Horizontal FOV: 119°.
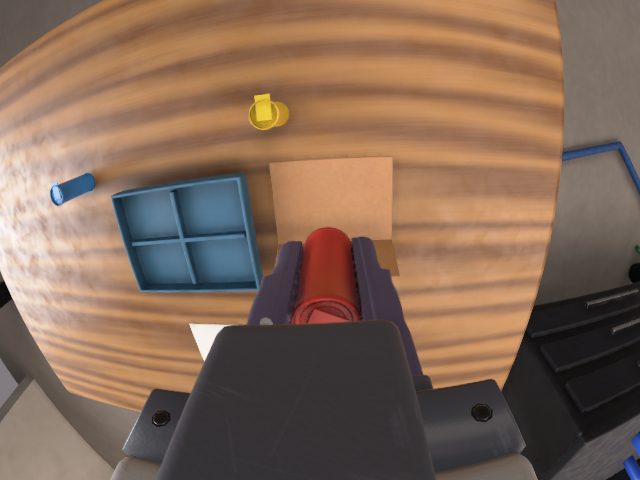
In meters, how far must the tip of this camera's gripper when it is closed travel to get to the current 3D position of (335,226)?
0.200

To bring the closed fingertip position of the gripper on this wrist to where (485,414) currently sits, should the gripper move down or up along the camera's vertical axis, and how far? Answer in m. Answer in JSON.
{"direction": "down", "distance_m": 0.028}

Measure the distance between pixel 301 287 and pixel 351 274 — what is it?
24 mm

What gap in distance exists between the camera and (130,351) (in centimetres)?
48.2

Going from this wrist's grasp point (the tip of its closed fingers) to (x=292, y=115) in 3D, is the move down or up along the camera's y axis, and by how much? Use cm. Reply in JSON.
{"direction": "up", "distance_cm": 14.4}

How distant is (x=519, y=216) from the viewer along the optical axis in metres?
0.354

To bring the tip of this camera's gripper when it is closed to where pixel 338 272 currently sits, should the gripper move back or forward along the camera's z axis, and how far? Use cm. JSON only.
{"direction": "back", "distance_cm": 4.2}

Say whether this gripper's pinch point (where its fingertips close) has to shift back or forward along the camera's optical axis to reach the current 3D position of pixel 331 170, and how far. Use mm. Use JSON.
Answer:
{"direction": "forward", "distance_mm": 172}

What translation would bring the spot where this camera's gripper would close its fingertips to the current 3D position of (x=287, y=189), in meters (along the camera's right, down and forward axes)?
(-0.042, -0.065, 0.182)

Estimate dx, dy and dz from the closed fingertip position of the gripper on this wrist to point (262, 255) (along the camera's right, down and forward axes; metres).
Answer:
(-0.077, 0.013, 0.220)

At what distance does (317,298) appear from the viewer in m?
0.107

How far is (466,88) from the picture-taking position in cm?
29.6

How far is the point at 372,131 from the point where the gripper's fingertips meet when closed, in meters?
0.207

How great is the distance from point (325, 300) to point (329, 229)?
67 mm

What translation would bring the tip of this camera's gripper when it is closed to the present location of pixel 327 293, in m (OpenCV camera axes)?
(-0.002, 0.012, -0.057)

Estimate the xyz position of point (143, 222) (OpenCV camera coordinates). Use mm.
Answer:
(-229, -23, 355)

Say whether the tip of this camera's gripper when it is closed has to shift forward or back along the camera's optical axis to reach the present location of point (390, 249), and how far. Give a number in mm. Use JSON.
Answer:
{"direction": "forward", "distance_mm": 175}

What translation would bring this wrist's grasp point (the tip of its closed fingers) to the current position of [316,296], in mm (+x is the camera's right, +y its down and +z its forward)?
(-5, 13, -60)

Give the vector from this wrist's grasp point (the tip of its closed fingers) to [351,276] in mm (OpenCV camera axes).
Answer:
(9, 9, -36)

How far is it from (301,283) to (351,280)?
2.1 centimetres
